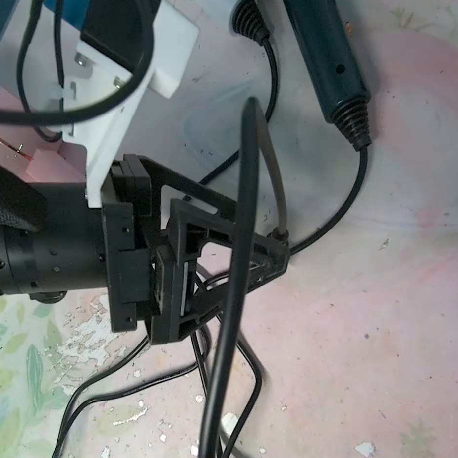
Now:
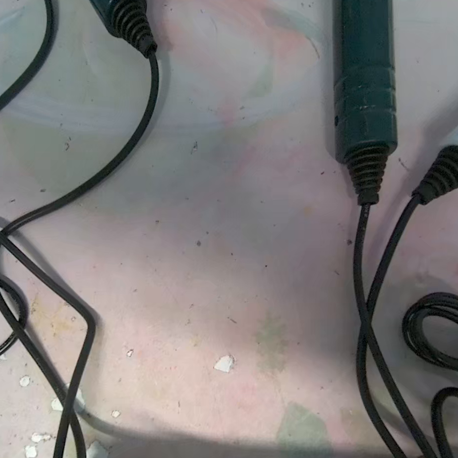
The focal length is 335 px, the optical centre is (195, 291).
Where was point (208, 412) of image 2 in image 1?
out of view
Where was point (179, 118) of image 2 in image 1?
[375, 212]
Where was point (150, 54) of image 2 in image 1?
[363, 149]
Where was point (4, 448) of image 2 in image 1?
[177, 440]
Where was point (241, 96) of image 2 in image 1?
[448, 202]
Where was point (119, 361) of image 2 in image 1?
[274, 410]
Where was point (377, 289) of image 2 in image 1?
out of view
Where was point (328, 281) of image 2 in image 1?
out of view
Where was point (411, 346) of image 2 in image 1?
out of view
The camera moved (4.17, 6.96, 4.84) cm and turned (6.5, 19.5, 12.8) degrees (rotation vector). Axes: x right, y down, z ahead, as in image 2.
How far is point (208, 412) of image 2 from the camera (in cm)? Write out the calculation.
Match in image 1: out of view, so can't triangulate
Depth ≈ 20.4 cm
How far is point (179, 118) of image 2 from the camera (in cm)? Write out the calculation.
Match in image 1: (375, 212)
Lens distortion: small, but non-square pixels can throw off triangulation
Depth ≈ 23.2 cm
